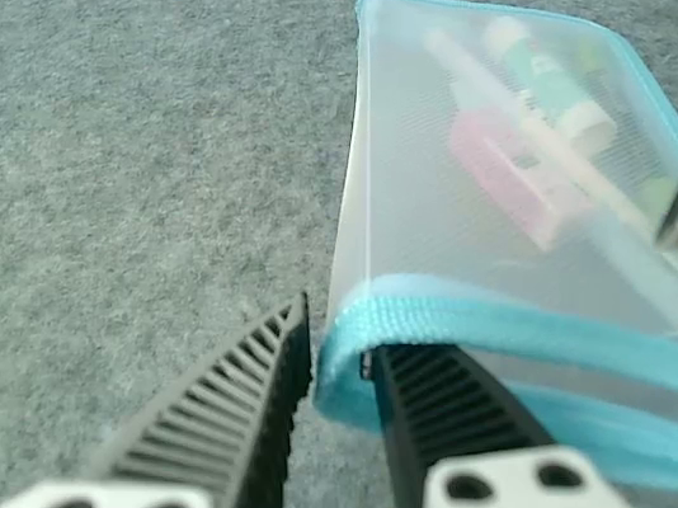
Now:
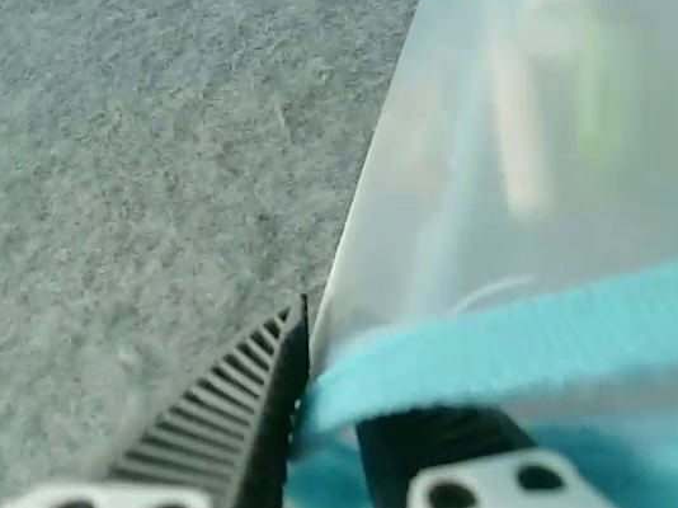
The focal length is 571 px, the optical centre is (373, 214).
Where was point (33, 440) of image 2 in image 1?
[125, 344]
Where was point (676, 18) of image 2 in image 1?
out of view
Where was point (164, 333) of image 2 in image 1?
[278, 288]
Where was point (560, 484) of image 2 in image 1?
on the gripper
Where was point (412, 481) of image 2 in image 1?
on the gripper
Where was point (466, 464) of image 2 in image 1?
on the gripper
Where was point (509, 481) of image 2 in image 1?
on the gripper
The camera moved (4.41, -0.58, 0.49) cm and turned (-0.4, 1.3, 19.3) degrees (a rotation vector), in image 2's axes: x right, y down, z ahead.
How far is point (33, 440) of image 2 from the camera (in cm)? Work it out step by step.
Same point in image 1: (125, 344)
Lens distortion: small
With the camera's turn undone = (125, 344) rotated by (0.4, -1.3, -19.3) degrees = (167, 418)
Parallax in x = 167 - 33 = 134 px
Pixels from centre = 167 - 373 = -206 px
Depth = (focal length × move right - pixels from centre × move ahead) / parallax = (571 × 4.41 - (-206) × 0.49) / 134 = (2518.11 - (-100.94)) / 134 = 2619.05 / 134 = 19.5 cm
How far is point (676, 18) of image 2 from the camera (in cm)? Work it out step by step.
Same point in image 1: out of view, so can't triangulate
Estimated depth ≈ 18.5 cm
